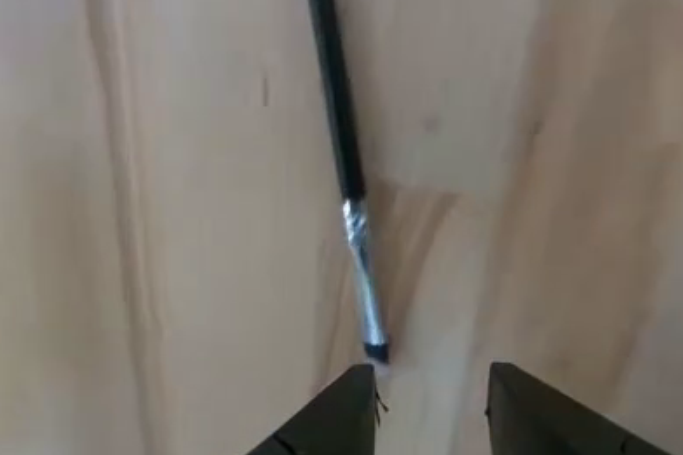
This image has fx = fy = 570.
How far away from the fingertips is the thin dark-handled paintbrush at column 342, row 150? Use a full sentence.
The thin dark-handled paintbrush at column 342, row 150 sits 6.3 cm from the gripper's fingertips.
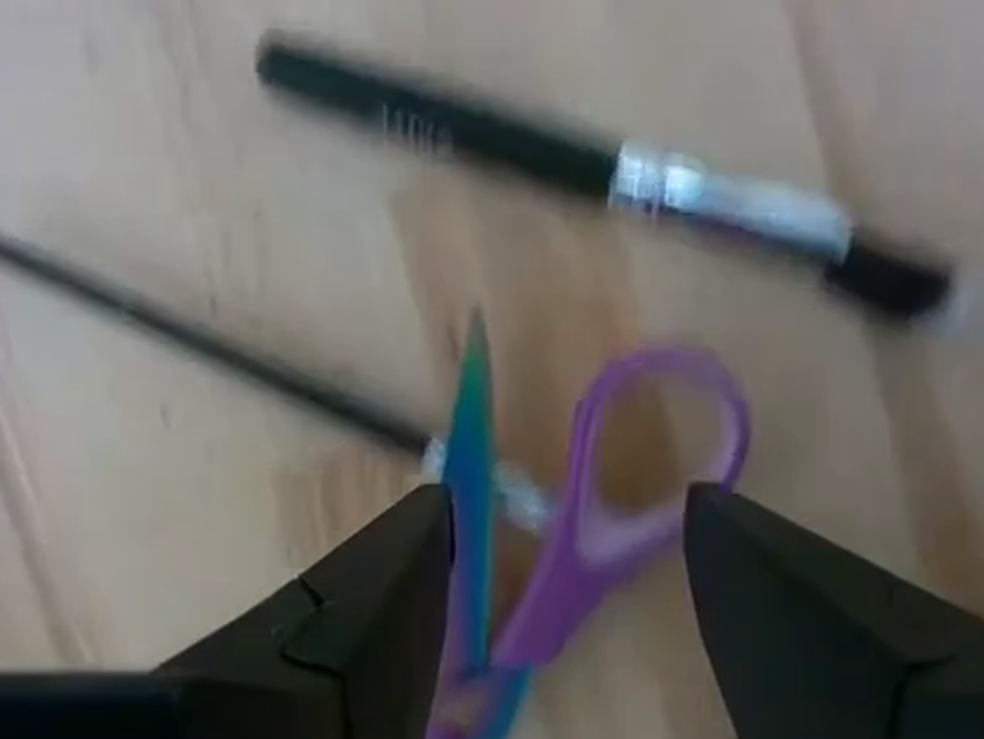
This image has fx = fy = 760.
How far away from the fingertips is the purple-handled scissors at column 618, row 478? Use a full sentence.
The purple-handled scissors at column 618, row 478 sits 4.6 cm from the gripper's fingertips.
